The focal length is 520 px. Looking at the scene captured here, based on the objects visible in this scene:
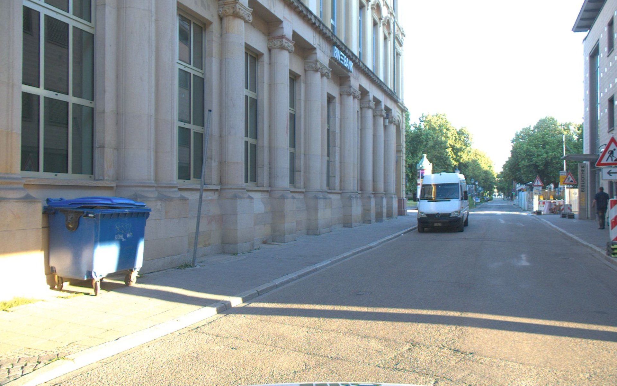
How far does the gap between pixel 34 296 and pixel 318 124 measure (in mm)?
12733

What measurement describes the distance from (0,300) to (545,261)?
36.4 feet

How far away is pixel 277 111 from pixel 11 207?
32.1 feet

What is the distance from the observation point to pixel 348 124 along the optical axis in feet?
74.7

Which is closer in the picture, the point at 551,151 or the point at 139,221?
the point at 139,221

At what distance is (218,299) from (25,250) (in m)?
2.71

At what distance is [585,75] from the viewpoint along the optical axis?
32781 millimetres

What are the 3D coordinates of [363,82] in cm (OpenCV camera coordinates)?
(242, -492, 2487)

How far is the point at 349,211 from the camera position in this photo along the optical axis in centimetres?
2260

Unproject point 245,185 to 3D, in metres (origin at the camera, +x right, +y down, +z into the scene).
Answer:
(-1.75, -0.11, 13.20)

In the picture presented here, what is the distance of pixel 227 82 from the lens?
12894mm

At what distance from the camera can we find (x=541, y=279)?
9687 millimetres

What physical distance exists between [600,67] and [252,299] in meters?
27.0

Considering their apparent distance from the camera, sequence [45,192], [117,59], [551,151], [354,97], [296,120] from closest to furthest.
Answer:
[45,192], [117,59], [296,120], [354,97], [551,151]

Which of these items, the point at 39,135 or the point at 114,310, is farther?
the point at 39,135

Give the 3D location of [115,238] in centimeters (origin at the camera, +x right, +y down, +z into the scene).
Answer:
(-294, 68, 771)

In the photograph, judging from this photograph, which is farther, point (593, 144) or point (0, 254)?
point (593, 144)

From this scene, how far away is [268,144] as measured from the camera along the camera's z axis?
15738 millimetres

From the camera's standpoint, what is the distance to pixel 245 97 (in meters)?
13.2

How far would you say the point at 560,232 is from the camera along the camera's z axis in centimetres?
2282

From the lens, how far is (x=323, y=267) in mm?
11641

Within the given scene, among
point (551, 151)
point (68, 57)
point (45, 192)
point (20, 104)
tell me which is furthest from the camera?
point (551, 151)

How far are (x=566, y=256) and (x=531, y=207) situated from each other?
40975mm
